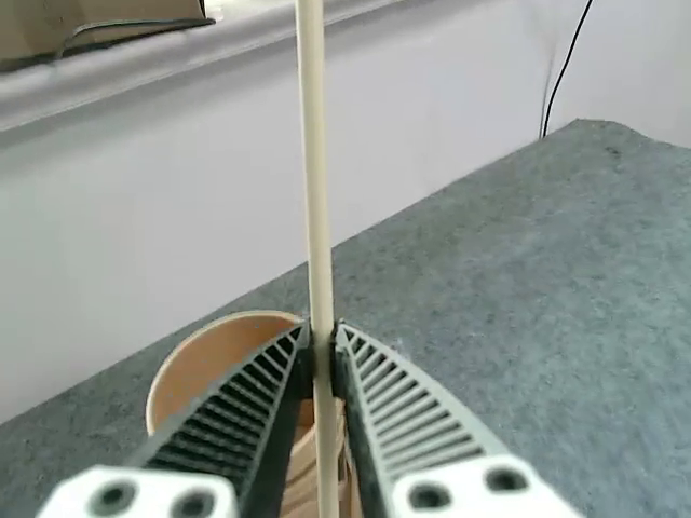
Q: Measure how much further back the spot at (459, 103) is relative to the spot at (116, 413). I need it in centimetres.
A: 15.7
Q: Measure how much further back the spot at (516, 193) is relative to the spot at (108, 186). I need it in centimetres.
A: 18.9
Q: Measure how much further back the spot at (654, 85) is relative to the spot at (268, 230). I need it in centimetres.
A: 29.0
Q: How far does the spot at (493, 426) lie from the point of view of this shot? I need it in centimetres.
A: 35.2
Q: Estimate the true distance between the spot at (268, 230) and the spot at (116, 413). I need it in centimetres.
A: 21.9
